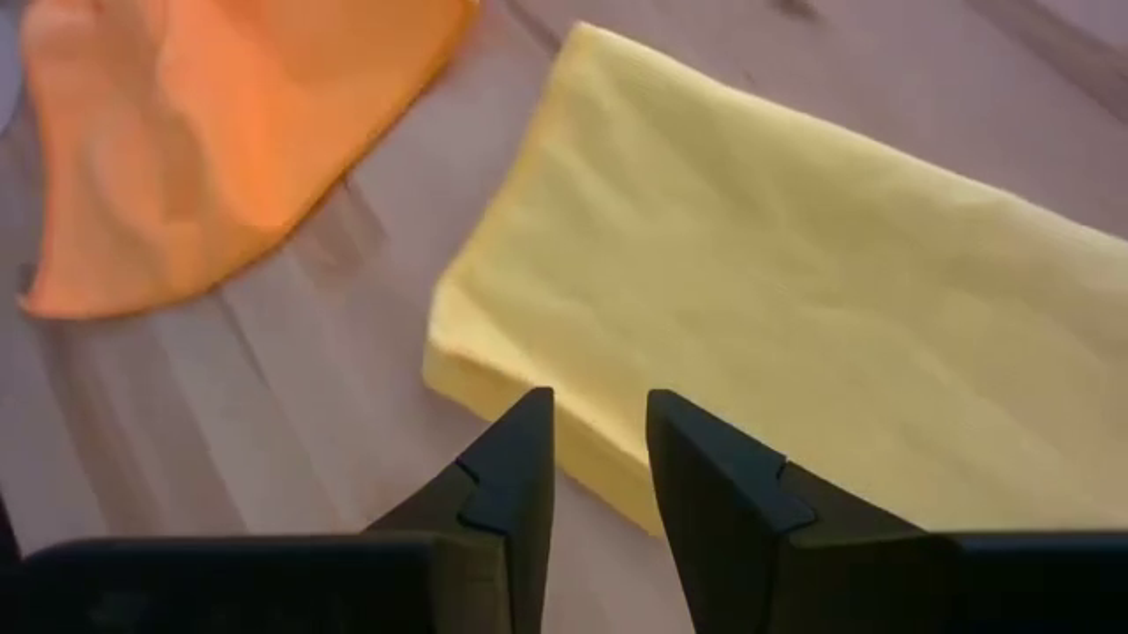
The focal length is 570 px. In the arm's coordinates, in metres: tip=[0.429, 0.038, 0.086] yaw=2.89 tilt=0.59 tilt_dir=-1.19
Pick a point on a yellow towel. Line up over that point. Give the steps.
Yellow towel: pixel (718, 254)
Where the gripper would land: (693, 396)
Error right in the image ≈ 0.009 m
Error up in the image ≈ 0.049 m
Image right, in the arm's axes = (cos(yaw), sin(yaw)) = (cos(2.89), sin(2.89)) = (-0.969, 0.249)
Image up, in the arm's axes = (-sin(yaw), cos(yaw)) = (-0.249, -0.969)
Move = error right × image right + error up × image up = 0.009 × (-0.969, 0.249) + 0.049 × (-0.249, -0.969) = (-0.021, -0.045) m
Target = tip + move = (0.429, 0.038) + (-0.021, -0.045) = (0.408, -0.007) m
Distance to move = √((-0.021)² + (-0.045)²) = 0.050 m
Lined up before moving (within 0.02 m)? 0.050 ≥ 0.02, so no
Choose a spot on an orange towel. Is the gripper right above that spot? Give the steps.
Orange towel: pixel (214, 99)
Where the gripper would land: (693, 396)
Error right in the image ≈ -0.217 m
Error up in the image ≈ 0.135 m
Image right, in the arm's axes = (cos(yaw), sin(yaw)) = (cos(2.89), sin(2.89)) = (-0.969, 0.249)
Image up, in the arm's axes = (-sin(yaw), cos(yaw)) = (-0.249, -0.969)
Move = error right × image right + error up × image up = -0.217 × (-0.969, 0.249) + 0.135 × (-0.249, -0.969) = (0.177, -0.185) m
Target = tip + move = (0.429, 0.038) + (0.177, -0.185) = (0.606, -0.147) m
Distance to move = √(0.177² + (-0.185)²) = 0.256 m
Lined up (within 0.02 m)? 0.256 ≥ 0.02, so no
